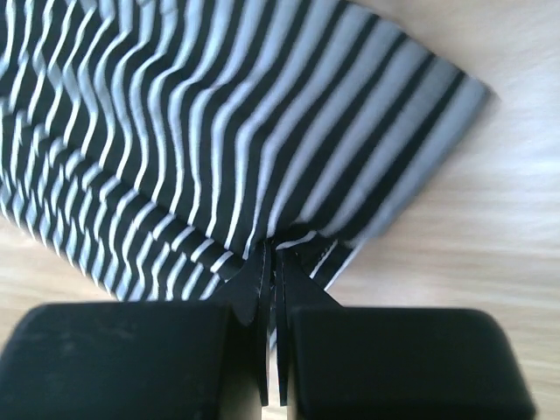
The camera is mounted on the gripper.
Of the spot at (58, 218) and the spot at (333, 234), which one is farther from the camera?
spot at (58, 218)

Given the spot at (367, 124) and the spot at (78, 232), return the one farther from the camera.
spot at (78, 232)

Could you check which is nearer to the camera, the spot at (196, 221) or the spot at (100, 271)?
spot at (196, 221)

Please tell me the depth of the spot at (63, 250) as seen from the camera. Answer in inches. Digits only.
8.2

